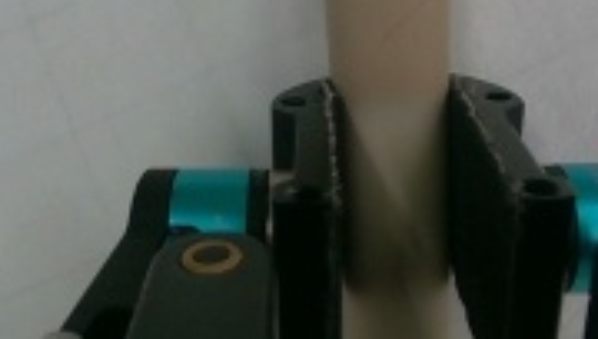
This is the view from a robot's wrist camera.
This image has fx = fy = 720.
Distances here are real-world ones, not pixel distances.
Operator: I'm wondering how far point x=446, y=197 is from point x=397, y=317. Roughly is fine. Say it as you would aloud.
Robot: sixteen millimetres
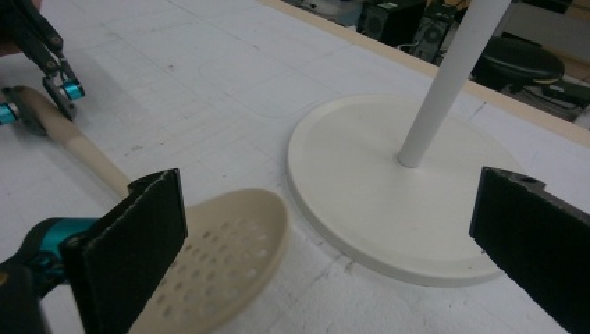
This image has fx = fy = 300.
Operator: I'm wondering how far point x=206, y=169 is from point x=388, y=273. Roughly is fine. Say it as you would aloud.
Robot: one hundred fifty-eight millimetres
